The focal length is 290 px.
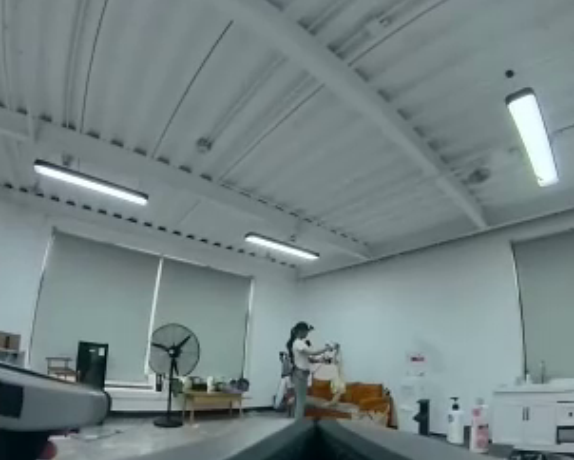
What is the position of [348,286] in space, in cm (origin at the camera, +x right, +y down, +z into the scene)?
(107.3, 96.6, 480.6)

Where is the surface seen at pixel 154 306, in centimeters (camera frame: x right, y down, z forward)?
(-213.5, 116.8, 429.2)

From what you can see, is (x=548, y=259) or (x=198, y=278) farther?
(x=198, y=278)

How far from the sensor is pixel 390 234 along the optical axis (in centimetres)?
405.8

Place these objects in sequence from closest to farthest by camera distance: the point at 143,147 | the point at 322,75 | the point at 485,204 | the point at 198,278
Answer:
1. the point at 322,75
2. the point at 143,147
3. the point at 485,204
4. the point at 198,278

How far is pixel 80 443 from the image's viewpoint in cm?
208.4

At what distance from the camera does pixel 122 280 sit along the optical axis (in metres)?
4.16

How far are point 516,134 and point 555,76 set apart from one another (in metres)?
0.63

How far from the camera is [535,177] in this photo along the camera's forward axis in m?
2.34

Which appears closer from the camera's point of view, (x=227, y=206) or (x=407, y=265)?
(x=227, y=206)

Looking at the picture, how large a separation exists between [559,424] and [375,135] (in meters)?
3.14

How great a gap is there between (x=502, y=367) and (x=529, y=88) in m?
2.96

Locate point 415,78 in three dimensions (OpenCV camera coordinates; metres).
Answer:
(0.824, -1.043, 1.735)

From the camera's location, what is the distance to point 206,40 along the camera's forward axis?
165.8 centimetres

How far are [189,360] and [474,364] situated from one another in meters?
3.78

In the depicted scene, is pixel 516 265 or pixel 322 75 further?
pixel 516 265

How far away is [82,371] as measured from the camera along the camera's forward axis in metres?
2.89

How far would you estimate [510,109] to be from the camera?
4.609ft

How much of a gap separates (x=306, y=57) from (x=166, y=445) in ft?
12.06

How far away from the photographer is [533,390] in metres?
1.83

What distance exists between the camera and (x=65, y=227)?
385.3 centimetres

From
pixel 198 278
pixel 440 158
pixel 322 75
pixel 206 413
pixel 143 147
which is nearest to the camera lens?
pixel 322 75

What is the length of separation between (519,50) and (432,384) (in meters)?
3.65
